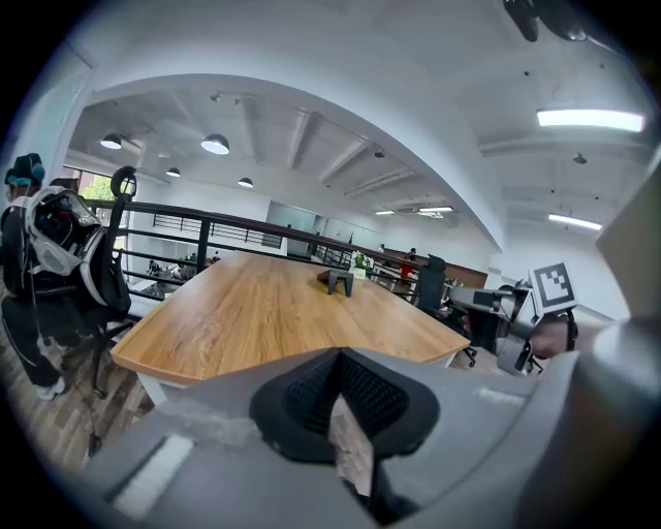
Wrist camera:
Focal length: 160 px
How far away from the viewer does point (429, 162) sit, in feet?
About 4.8 ft
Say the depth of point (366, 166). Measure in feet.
About 11.8 ft
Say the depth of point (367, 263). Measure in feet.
About 3.5 ft
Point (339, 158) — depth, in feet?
About 12.0 ft
